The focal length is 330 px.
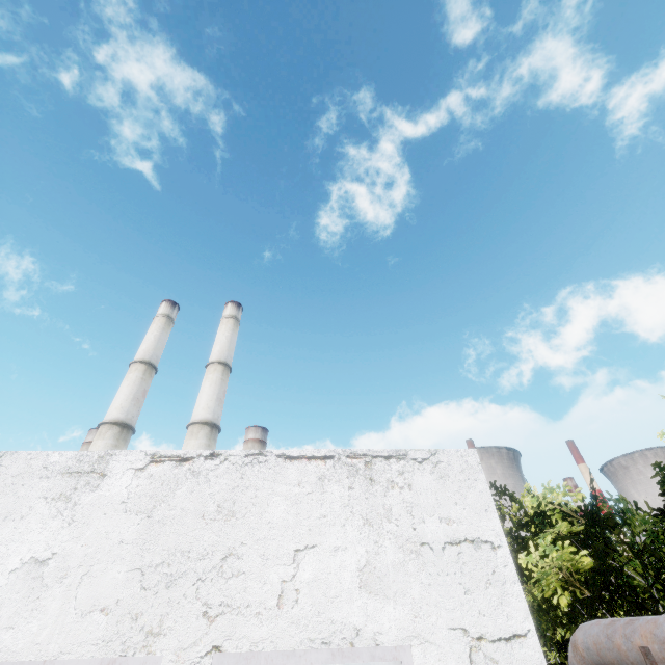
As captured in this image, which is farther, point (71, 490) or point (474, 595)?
point (71, 490)

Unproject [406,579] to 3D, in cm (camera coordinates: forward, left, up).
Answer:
(513, -115, -381)

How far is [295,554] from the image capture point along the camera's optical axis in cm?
527

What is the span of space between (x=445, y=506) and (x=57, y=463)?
22.9 feet

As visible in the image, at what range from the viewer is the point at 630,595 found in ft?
23.6

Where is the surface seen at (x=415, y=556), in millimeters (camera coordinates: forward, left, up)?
(5340, -1327, -3596)

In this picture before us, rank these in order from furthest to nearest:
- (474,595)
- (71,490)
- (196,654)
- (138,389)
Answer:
(138,389), (71,490), (474,595), (196,654)

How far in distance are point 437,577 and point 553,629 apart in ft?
28.5

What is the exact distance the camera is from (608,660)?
4383 mm

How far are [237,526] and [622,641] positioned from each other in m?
5.42

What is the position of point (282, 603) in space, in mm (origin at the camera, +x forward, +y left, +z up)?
(4859, 736, -3956)

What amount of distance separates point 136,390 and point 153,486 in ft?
88.8

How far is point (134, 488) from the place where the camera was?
5785 millimetres

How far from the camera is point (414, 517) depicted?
5.71 m

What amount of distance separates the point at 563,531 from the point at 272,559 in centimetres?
924

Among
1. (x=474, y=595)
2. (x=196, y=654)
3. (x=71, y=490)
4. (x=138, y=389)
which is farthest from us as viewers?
(x=138, y=389)

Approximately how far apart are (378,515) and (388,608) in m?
1.22

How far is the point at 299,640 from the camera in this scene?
181 inches

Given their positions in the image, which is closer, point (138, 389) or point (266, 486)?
point (266, 486)

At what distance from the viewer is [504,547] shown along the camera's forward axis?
5.50 metres

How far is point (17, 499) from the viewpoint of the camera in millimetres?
5578

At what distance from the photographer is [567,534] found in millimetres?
10141
